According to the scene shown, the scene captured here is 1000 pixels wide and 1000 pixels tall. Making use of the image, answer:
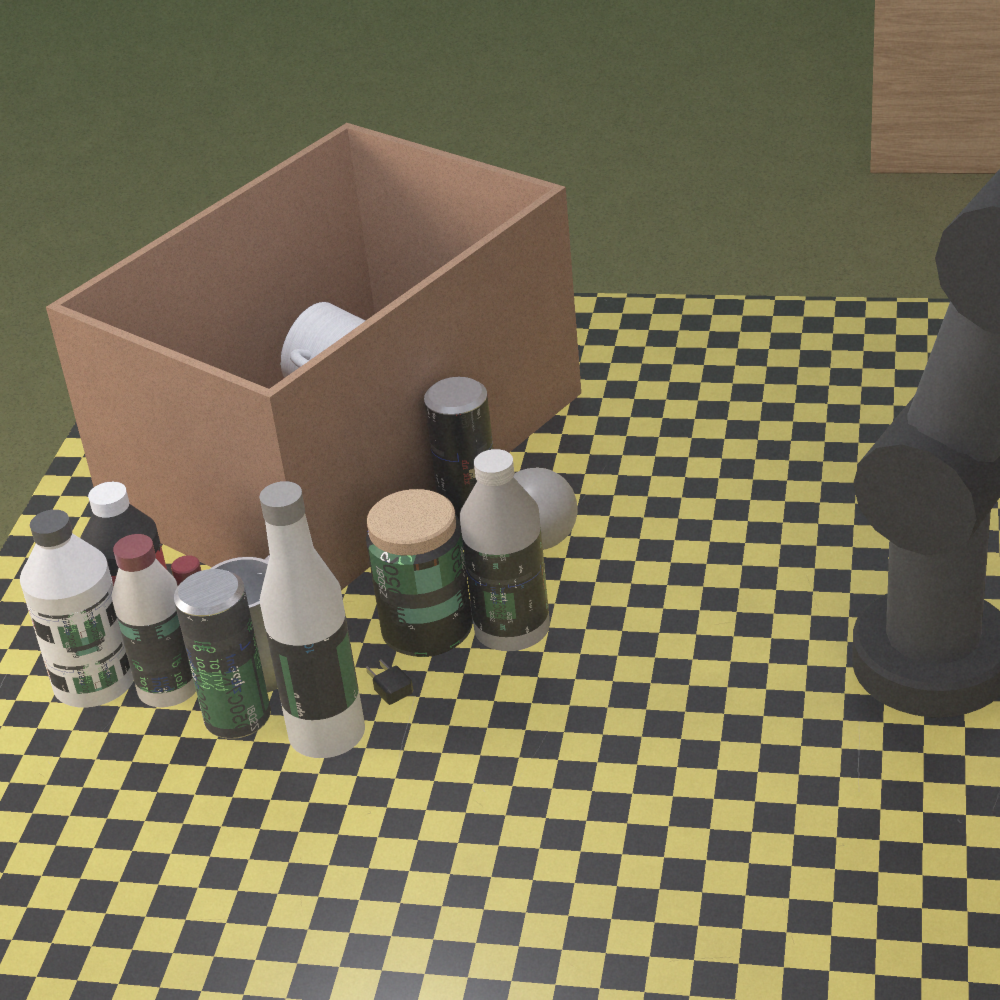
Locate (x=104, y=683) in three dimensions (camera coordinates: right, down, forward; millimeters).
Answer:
(-314, 146, 1578)

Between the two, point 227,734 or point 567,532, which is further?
point 567,532

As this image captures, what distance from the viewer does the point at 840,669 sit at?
5.069 feet

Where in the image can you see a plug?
(391, 683)

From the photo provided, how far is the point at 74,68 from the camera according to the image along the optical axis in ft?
13.552

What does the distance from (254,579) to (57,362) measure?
5.682ft

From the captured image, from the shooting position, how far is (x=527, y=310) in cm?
176.2

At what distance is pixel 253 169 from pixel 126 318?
202.5cm

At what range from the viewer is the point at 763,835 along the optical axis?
1415mm

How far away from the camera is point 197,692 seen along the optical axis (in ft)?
5.009

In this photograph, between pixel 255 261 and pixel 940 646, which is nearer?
pixel 940 646

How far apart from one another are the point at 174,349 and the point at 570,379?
36.6 centimetres

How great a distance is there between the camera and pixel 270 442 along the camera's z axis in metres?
1.555

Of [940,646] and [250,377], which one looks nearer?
[940,646]

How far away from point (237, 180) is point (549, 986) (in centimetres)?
256.6

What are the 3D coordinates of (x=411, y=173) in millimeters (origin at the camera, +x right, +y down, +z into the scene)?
(-83, -305, 1853)

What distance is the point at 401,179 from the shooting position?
6.125 feet

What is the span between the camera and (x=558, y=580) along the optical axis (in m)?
1.662
